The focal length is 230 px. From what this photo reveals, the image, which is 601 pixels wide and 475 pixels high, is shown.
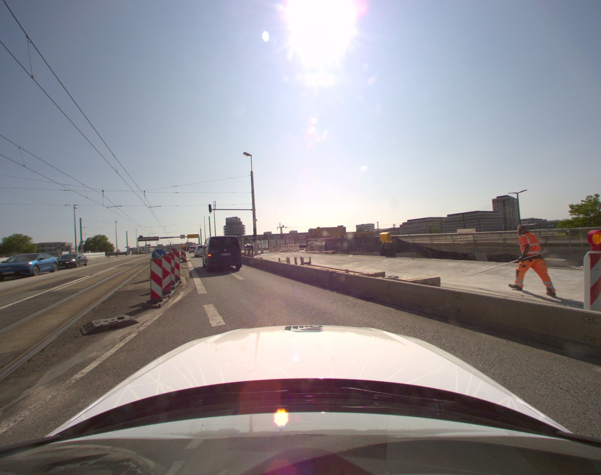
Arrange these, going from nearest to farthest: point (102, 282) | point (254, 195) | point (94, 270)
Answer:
point (102, 282) → point (94, 270) → point (254, 195)

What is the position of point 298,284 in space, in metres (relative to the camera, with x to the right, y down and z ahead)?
(-0.09, 1.62, 8.17)

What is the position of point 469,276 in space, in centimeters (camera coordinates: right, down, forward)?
(600, 136, 827)

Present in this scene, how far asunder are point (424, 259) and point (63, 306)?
15.1 metres

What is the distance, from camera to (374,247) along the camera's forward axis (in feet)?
60.6

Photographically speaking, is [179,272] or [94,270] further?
[94,270]

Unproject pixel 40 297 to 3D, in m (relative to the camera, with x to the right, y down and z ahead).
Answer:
(-8.65, 1.97, 7.79)

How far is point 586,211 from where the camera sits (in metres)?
34.8

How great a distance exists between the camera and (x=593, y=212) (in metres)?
35.2

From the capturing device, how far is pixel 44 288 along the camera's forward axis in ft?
31.9

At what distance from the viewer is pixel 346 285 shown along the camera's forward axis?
6779mm

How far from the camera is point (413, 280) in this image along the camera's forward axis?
5559 mm

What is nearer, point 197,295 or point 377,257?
point 197,295

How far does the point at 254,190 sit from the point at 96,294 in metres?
21.8

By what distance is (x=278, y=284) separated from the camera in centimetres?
835

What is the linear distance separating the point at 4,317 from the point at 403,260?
15.3 meters

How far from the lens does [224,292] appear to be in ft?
24.3

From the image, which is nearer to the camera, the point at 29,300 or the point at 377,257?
the point at 29,300

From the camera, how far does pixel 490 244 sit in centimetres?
1176

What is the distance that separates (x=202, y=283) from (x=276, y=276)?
3.01m

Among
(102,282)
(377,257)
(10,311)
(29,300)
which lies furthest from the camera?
(377,257)

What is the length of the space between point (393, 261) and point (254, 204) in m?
18.9

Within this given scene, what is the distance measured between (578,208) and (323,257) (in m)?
45.7
